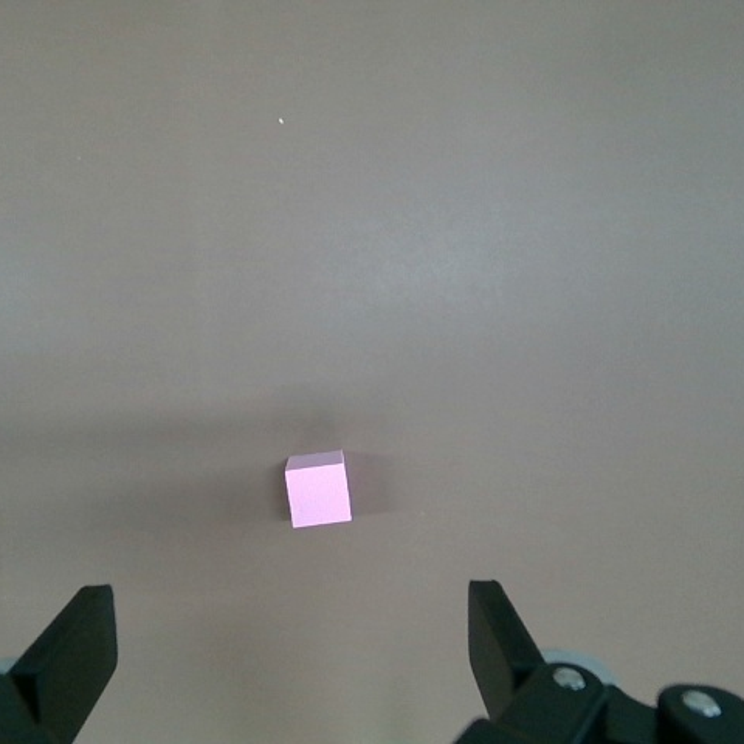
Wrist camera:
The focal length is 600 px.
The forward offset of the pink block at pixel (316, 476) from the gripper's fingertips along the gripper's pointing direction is 17.1 in.
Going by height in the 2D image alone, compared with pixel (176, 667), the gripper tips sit higher.
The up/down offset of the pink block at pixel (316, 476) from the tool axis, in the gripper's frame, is 3.7 in down.
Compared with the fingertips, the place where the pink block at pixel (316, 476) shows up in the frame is higher.
